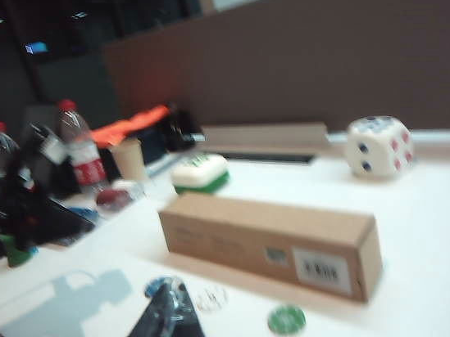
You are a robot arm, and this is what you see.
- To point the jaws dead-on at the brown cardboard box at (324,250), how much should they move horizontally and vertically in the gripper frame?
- 12.5 centimeters to the right, 21.9 centimeters down.
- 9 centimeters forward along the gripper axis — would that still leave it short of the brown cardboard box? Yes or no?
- Yes.
